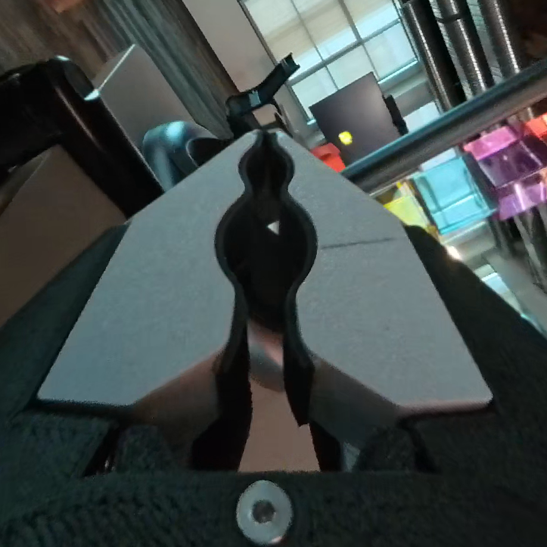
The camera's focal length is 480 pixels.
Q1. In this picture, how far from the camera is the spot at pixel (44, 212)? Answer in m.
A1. Around 0.214 meters

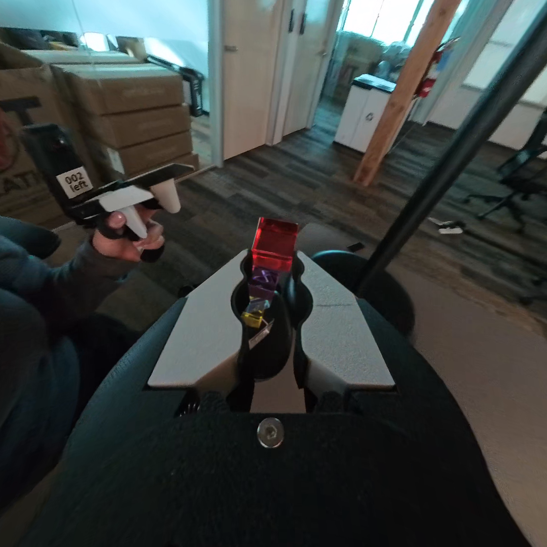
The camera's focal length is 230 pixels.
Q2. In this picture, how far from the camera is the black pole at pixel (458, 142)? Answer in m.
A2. Around 0.221 meters

